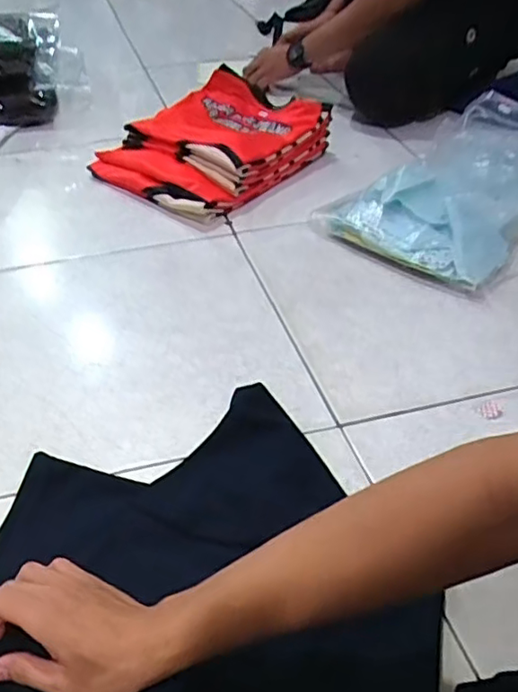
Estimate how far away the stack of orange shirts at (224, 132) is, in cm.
104.8
